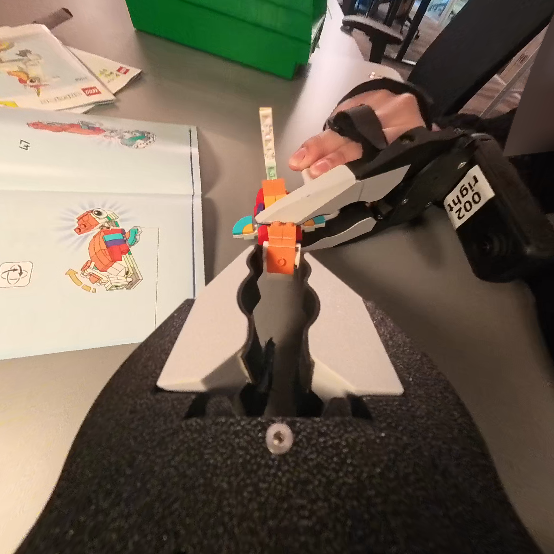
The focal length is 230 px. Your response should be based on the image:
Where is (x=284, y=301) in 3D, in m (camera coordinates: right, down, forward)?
(0.006, 0.019, 0.176)

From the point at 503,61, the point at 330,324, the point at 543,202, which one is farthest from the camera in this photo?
the point at 503,61

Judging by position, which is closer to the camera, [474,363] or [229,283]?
[229,283]

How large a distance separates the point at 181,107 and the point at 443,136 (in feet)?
0.936

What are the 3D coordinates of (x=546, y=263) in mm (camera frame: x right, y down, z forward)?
(159, -8, 137)

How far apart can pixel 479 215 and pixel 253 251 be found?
16.5cm

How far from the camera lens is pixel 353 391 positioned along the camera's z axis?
0.063 meters

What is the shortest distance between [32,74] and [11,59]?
0.036m

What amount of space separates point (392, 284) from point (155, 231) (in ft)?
0.647

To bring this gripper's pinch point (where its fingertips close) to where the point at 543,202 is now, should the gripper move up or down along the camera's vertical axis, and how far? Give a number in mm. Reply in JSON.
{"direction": "up", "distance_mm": 59}

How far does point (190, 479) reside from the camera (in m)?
0.044

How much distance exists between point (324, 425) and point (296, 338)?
0.111 m

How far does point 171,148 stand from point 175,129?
57mm

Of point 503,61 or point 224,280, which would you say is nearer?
point 224,280

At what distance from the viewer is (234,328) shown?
0.266 feet

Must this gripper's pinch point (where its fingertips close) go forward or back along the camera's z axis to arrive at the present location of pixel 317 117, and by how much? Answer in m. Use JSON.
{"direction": "forward", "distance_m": 0.182}

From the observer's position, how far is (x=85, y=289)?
0.147m

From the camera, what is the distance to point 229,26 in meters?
0.336

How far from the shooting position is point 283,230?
142mm

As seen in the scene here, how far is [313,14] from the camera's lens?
0.431m

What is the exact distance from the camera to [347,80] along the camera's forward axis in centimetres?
42.8

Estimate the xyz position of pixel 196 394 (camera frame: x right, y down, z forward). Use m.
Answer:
(-0.022, 0.032, 0.062)

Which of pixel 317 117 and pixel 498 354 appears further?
pixel 317 117

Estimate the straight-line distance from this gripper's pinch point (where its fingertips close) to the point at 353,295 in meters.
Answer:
0.068

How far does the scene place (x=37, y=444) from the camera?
11.2cm

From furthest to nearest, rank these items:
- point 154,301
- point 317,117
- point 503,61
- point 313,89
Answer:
point 503,61
point 313,89
point 317,117
point 154,301

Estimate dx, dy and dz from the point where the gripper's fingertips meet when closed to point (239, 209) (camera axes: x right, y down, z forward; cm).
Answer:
(-3.5, -4.7, 6.3)
